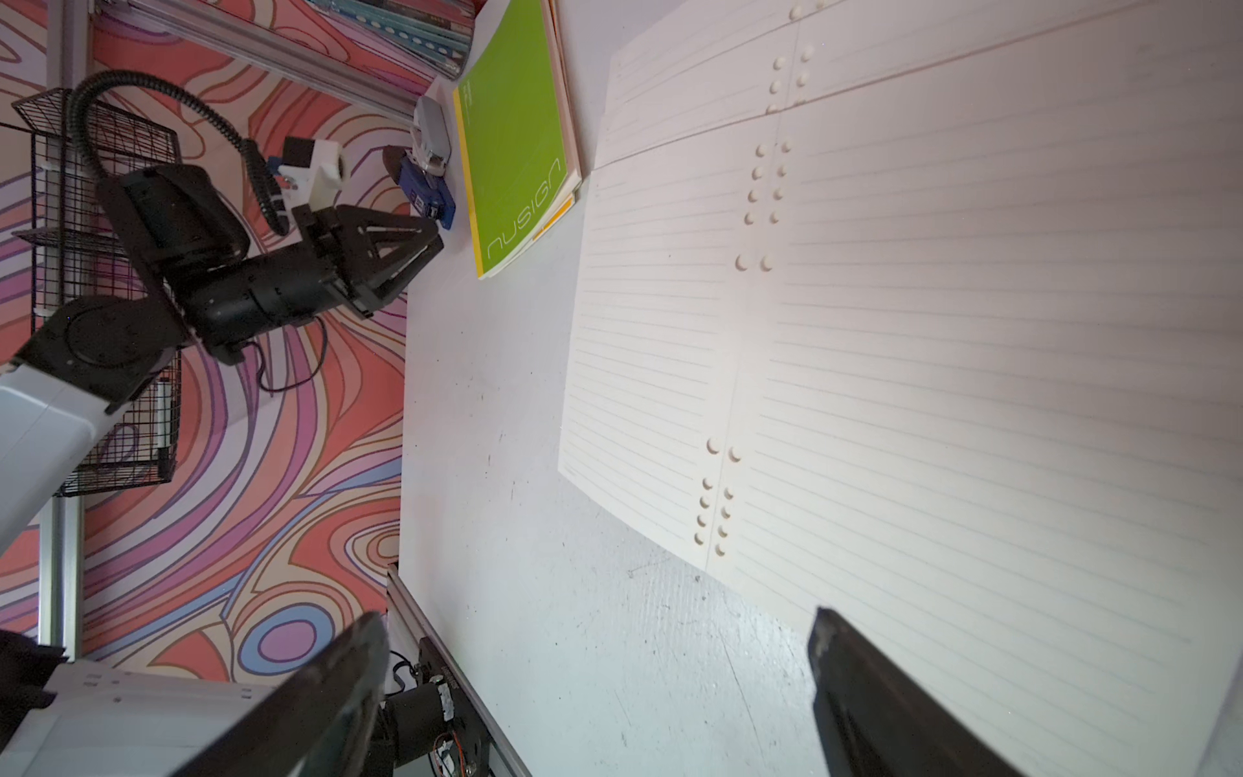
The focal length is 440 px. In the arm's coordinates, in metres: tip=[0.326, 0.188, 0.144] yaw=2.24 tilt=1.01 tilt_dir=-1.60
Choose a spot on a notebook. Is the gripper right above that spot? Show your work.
Notebook: pixel (904, 373)
Spot straight below the gripper: (855, 547)
Error right in the image ≈ 0.022 m
Error up in the image ≈ 0.064 m
Image right, in the arm's axes = (cos(yaw), sin(yaw)) = (cos(2.24), sin(2.24)) = (-0.620, 0.784)
Image up, in the arm's axes = (-sin(yaw), cos(yaw)) = (-0.784, -0.620)
Move = error right × image right + error up × image up = 0.022 × (-0.620, 0.784) + 0.064 × (-0.784, -0.620) = (-0.064, -0.022) m
Goal = tip + move = (0.326, 0.188) + (-0.064, -0.022) = (0.262, 0.166) m
Distance to move = √((-0.064)² + (-0.022)²) = 0.068 m
Lined up (within 0.02 m)? 0.068 ≥ 0.02, so no
